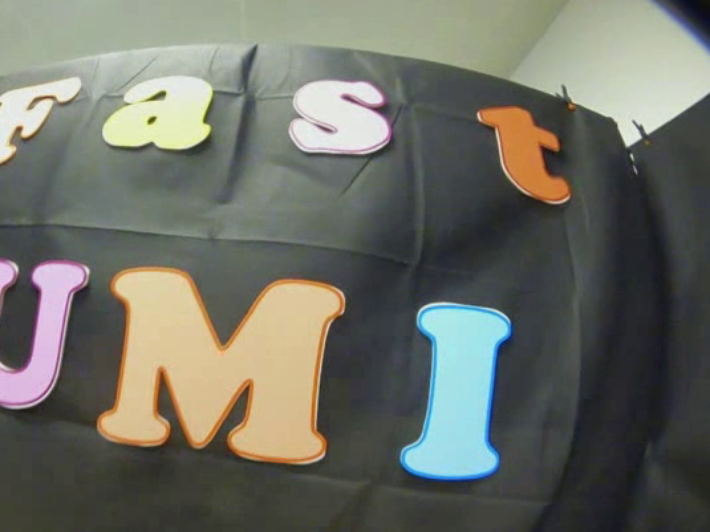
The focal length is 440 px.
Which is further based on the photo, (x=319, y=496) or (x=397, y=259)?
(x=397, y=259)

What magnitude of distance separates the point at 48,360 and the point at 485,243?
81.3 centimetres

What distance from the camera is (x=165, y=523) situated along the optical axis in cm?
50.5

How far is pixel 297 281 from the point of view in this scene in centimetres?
70.5

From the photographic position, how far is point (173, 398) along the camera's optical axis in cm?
58.8

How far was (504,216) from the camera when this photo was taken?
0.862m

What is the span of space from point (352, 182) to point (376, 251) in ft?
0.545

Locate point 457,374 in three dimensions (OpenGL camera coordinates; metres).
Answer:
(0.175, -0.186, -0.698)

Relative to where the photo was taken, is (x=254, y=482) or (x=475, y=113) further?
(x=475, y=113)

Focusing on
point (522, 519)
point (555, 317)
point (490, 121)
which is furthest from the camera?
point (490, 121)

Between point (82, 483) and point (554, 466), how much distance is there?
82.7 centimetres

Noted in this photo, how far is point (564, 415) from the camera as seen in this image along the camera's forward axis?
0.714 metres

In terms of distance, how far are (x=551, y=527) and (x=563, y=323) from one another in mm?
422

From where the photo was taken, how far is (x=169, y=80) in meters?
0.886

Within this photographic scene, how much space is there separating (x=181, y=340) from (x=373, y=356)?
0.996ft

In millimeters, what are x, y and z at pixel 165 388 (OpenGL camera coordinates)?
(-285, -206, -594)

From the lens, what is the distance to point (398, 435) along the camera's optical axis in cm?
63.7

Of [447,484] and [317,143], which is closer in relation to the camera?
[447,484]

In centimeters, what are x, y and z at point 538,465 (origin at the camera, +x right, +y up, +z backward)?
(35.9, -34.9, -66.8)

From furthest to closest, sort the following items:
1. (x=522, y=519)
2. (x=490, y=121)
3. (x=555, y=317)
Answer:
(x=490, y=121)
(x=555, y=317)
(x=522, y=519)

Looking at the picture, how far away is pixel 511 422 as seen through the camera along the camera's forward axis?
2.259 ft

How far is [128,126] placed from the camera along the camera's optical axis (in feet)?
2.664

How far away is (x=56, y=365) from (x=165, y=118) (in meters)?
0.612
